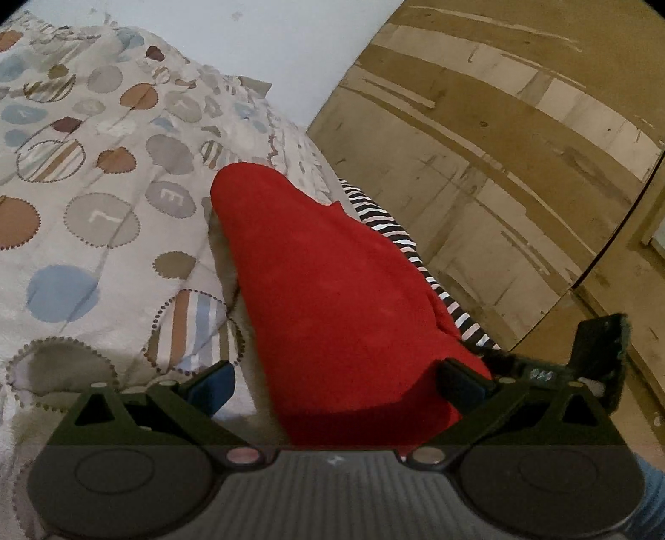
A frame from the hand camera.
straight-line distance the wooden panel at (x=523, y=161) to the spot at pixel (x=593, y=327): 26in
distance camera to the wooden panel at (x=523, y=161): 28in
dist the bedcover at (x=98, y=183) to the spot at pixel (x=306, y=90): 54in
